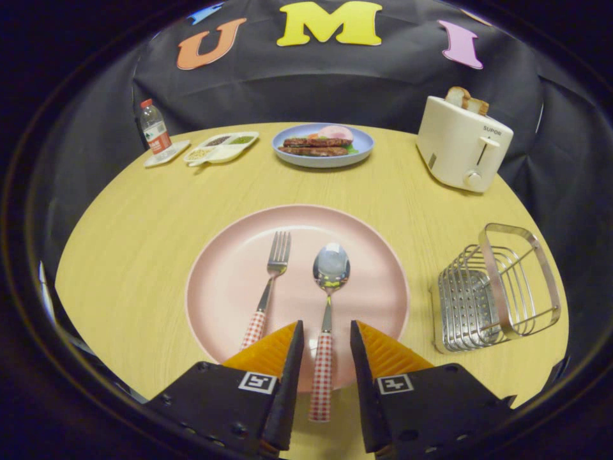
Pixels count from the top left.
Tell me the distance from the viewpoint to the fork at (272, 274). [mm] 189
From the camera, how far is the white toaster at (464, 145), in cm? 22.6
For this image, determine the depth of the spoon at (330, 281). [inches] 7.1
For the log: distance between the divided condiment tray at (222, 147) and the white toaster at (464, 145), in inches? 18.5
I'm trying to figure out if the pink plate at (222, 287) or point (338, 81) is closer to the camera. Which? pink plate at (222, 287)
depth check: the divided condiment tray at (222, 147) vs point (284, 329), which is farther divided condiment tray at (222, 147)
